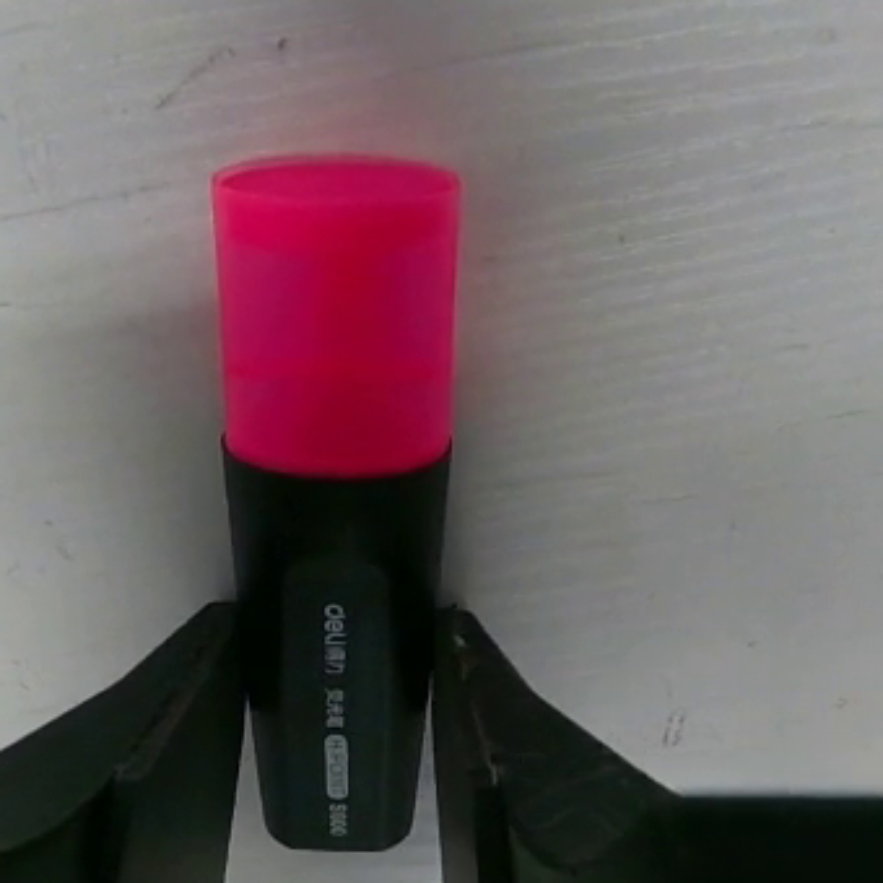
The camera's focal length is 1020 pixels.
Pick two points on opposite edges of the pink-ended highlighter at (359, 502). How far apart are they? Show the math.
True size ≈ 2.7 cm
Edges: (229, 502), (445, 502)
Apparent size = 445 − 229 = 216 px
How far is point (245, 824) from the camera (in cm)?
17.6
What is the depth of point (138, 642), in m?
0.154
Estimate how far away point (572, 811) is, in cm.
7.5
